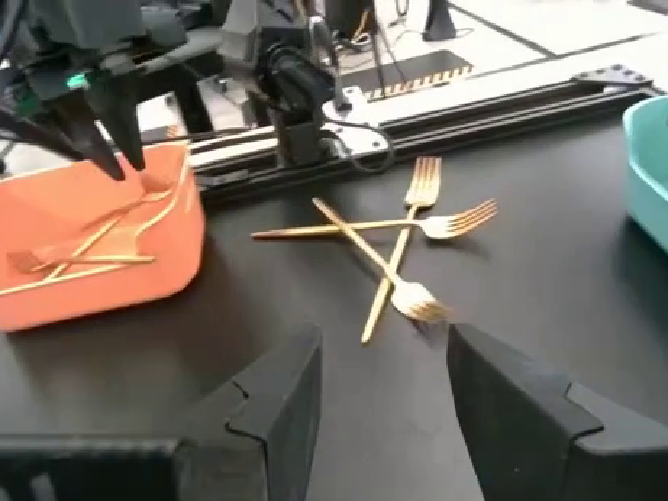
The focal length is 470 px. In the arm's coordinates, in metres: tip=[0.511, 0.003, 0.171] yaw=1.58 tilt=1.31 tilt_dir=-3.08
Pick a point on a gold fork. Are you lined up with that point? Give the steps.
Gold fork: at (413, 299)
Spot straight below the gripper: below the image
Error right in the image: about 0.011 m
Error up in the image: about 0.184 m
Image right, in the arm's axes = (cos(yaw), sin(yaw)) = (cos(1.58), sin(1.58)) = (-0.009, 1.000)
Image up, in the arm's axes = (-sin(yaw), cos(yaw)) = (-1.000, -0.009)
Move = error right * image right + error up * image up = 0.011 * (-0.009, 1.000) + 0.184 * (-1.000, -0.009) = (-0.184, 0.009) m
Goal = tip + move = (0.511, 0.003) + (-0.184, 0.009) = (0.327, 0.012) m
Length of the move = sqrt((-0.184)^2 + 0.009^2) = 0.184 m
Lined up (within 0.02 m)? 0.184 >= 0.02, so no
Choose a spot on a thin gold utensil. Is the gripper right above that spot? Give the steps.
Thin gold utensil: at (422, 193)
Spot straight below the gripper: below the image
Error right in the image: about 0.035 m
Error up in the image: about 0.320 m
Image right, in the arm's axes = (cos(yaw), sin(yaw)) = (cos(1.58), sin(1.58)) = (-0.009, 1.000)
Image up, in the arm's axes = (-sin(yaw), cos(yaw)) = (-1.000, -0.009)
Move = error right * image right + error up * image up = 0.035 * (-0.009, 1.000) + 0.320 * (-1.000, -0.009) = (-0.320, 0.032) m
Goal = tip + move = (0.511, 0.003) + (-0.320, 0.032) = (0.191, 0.035) m
Length of the move = sqrt((-0.320)^2 + 0.032^2) = 0.322 m
Lined up (within 0.02 m)? 0.322 >= 0.02, so no
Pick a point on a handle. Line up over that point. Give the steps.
Handle: at (323, 207)
Spot straight below the gripper: below the image
Error right in the image: about -0.060 m
Error up in the image: about 0.322 m
Image right, in the arm's axes = (cos(yaw), sin(yaw)) = (cos(1.58), sin(1.58)) = (-0.009, 1.000)
Image up, in the arm's axes = (-sin(yaw), cos(yaw)) = (-1.000, -0.009)
Move = error right * image right + error up * image up = -0.060 * (-0.009, 1.000) + 0.322 * (-1.000, -0.009) = (-0.321, -0.063) m
Goal = tip + move = (0.511, 0.003) + (-0.321, -0.063) = (0.190, -0.060) m
Length of the move = sqrt((-0.321)^2 + (-0.063)^2) = 0.327 m
Lined up to begin with (within 0.02 m)? 0.327 >= 0.02, so no
